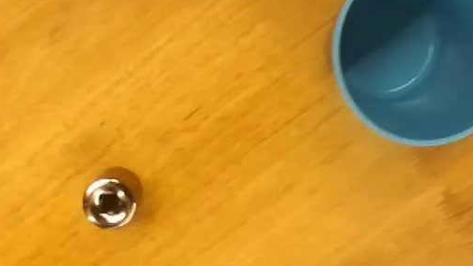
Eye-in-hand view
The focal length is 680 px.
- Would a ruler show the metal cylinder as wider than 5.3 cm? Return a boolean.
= False
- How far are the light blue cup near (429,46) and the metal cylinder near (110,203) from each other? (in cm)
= 18.2
